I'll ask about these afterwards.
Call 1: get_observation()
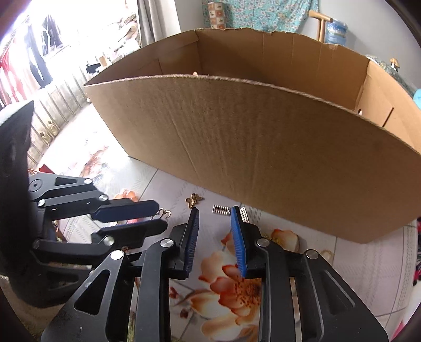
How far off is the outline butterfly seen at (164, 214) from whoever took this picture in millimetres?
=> 150
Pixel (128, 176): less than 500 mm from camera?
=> Yes
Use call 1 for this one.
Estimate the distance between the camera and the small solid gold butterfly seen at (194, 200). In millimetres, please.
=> 155
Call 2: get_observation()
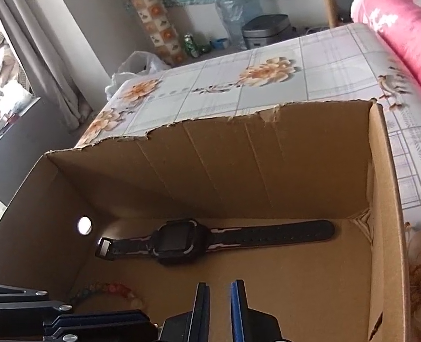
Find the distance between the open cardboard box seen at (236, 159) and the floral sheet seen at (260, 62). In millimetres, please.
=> 353
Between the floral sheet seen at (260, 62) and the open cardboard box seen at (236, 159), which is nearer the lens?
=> open cardboard box
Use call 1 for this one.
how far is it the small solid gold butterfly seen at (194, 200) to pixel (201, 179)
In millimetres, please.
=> 24
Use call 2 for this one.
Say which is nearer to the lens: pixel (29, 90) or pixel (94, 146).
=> pixel (94, 146)
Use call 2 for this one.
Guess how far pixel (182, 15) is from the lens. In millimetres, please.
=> 1866
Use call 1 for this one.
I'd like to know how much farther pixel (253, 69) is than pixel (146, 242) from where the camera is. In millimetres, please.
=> 82
